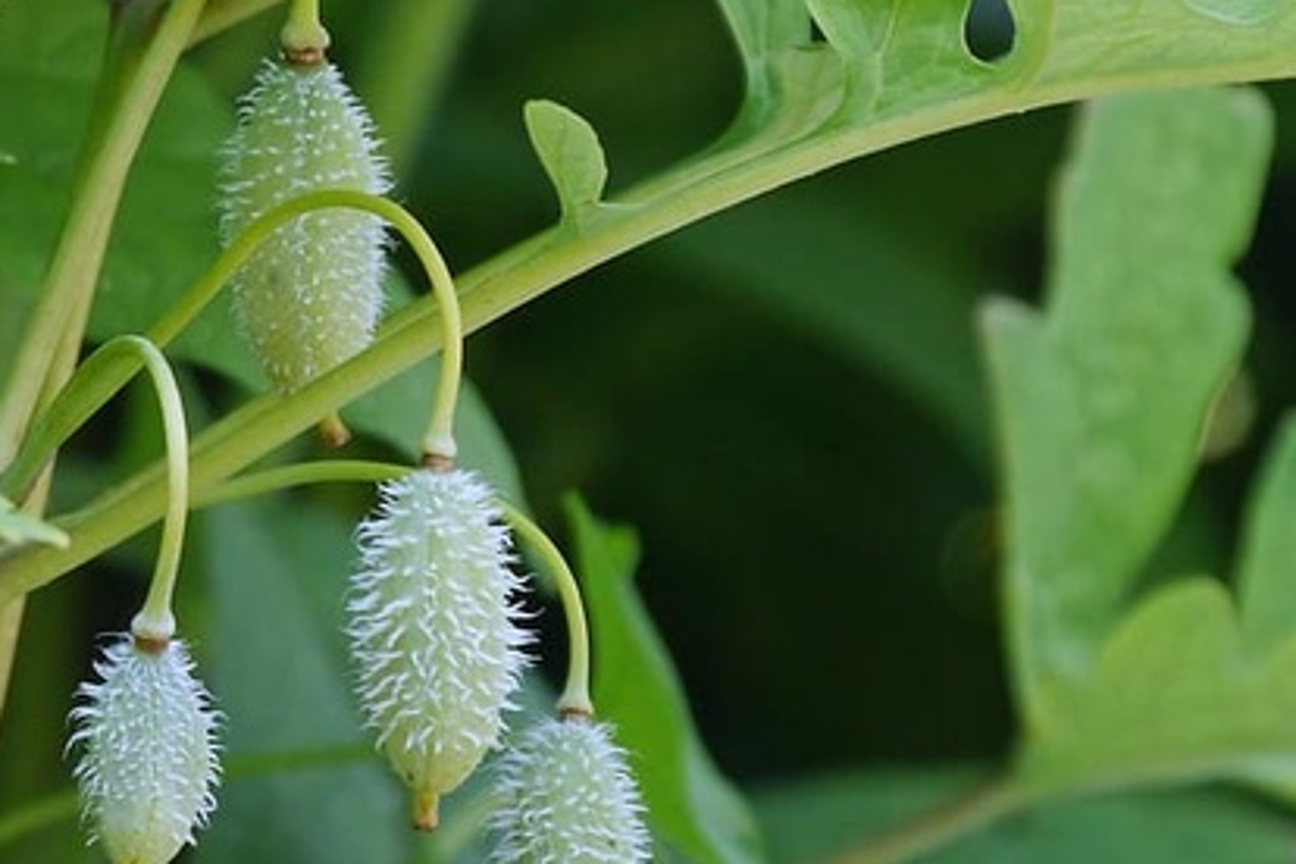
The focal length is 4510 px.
**What would you say the width of the spiny green fruit at 436,627 is? Roughly is fine.**
1 cm

**Longest side of the spiny green fruit at 436,627 — how long? Roughly is fine.**
2 cm

